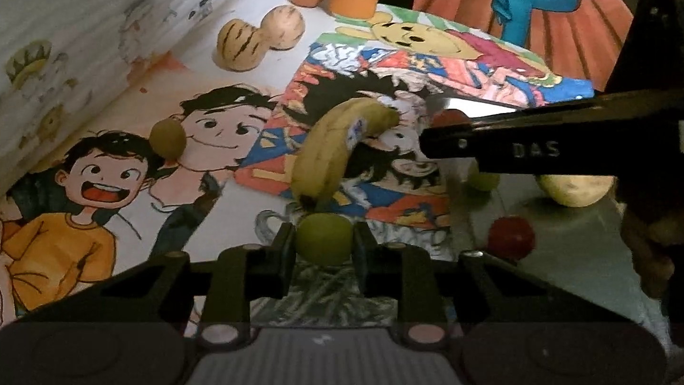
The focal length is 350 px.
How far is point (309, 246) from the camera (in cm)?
14.0
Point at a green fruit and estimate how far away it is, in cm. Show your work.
Position in the image: (323, 236)
Edge pixels: (322, 266), (325, 213)
Apparent span = √((325 - 322)² + (266 - 213)²) = 53 px
Real span ≈ 2.2 cm
Depth = focal length × real span / apparent span = 350 × 2.2 / 53 = 14.5 cm
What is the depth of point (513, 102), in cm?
35.3
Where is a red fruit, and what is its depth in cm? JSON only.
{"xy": [510, 236], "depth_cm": 17.8}
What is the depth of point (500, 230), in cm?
18.3
